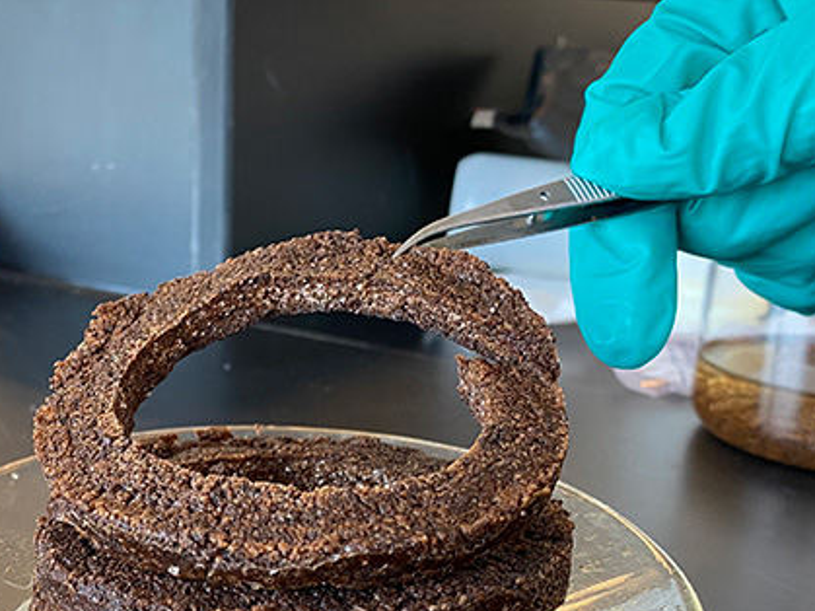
**how big is the ring of coffee grounds at [283, 512] lengthwise
Answer in m. Tell me briefly.**
Probably 0.090 meters.

**If you stretched a string from the stacked coffee ground disc at [300, 541] straight to the ring of coffee grounds at [283, 512], how long would it be in m? Tell me briefly.**
Straight line: 0.007 meters.

